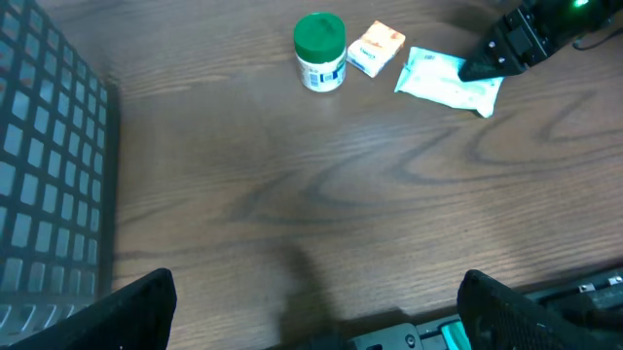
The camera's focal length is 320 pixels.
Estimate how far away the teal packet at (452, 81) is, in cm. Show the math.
Physical size ≈ 12.9 cm
Edges: (403, 68), (496, 94)
Size in the image = √((496 − 403)² + (94 − 68)²) = 97 px
Depth = focal length × physical size / size in the image = 320 × 12.9 / 97 = 42.6 cm
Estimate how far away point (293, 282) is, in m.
0.357
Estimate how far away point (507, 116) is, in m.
0.418
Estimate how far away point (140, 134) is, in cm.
45.0
